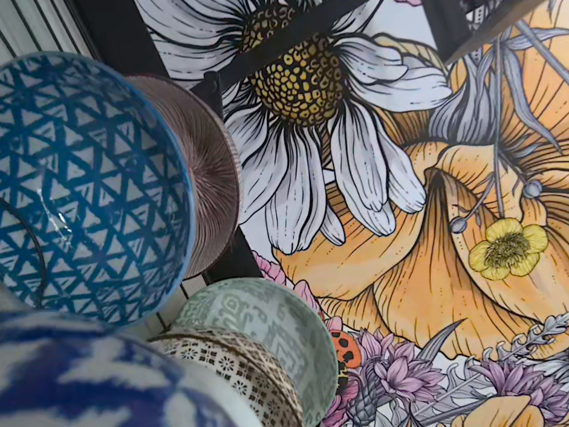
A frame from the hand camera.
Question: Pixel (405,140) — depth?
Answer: about 38.1 centimetres

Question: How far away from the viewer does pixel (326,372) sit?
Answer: about 26.4 centimetres

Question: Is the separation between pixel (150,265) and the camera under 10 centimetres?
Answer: no

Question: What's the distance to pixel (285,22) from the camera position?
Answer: about 38.0 centimetres

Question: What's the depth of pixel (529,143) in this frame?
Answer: about 35.8 centimetres

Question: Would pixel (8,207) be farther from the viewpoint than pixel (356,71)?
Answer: no

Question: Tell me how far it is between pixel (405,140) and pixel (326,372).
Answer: about 21.4 centimetres

